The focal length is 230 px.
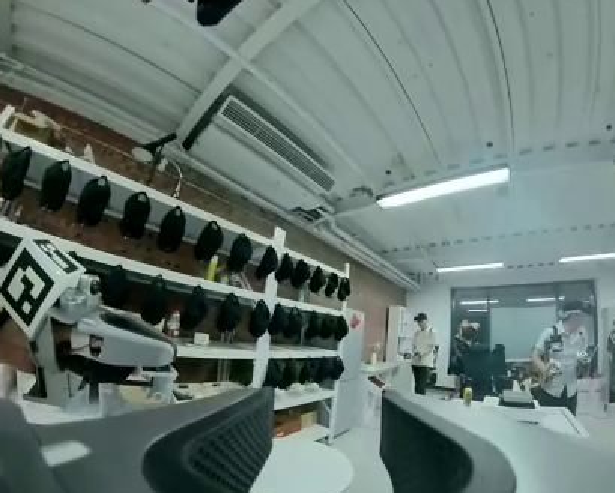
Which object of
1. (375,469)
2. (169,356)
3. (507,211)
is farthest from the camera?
(507,211)

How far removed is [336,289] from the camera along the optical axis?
2.15 meters

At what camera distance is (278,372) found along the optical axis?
4.855 feet

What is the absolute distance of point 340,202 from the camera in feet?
9.43

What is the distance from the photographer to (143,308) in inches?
40.44

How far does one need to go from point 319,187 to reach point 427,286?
157.42 inches

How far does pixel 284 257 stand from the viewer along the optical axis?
1790 mm

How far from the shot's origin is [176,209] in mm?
1239

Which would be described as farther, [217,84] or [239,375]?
[239,375]

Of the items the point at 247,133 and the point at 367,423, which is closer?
the point at 247,133

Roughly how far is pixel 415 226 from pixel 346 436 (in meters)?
2.96

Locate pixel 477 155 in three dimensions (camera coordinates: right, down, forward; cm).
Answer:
(152.7, -89.7, 171.8)

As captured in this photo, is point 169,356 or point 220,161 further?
point 220,161

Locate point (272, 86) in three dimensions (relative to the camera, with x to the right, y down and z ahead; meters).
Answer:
(-0.239, -1.046, 1.355)

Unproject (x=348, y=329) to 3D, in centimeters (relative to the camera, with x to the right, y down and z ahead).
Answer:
(39.4, 81.8, 208.4)

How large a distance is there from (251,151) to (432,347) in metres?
3.45

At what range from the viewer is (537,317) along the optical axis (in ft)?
9.78

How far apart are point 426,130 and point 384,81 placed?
56.1cm

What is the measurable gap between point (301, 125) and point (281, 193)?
0.69m

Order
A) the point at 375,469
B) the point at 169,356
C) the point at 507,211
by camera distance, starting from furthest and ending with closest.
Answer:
the point at 507,211
the point at 375,469
the point at 169,356

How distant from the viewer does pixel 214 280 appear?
5.333 ft

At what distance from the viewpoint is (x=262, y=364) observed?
4.849 ft

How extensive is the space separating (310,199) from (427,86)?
1.46 m
